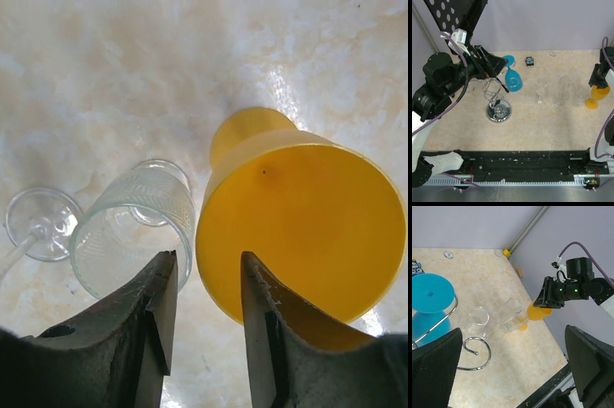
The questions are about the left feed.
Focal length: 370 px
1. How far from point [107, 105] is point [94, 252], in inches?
approximately 5.0 inches
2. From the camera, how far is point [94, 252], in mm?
approximately 215 millimetres
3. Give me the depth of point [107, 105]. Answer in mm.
approximately 285 millimetres
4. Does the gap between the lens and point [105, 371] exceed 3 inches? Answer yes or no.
no
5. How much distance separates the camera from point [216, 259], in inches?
approximately 6.0 inches
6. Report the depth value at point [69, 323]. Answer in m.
approximately 0.078 metres
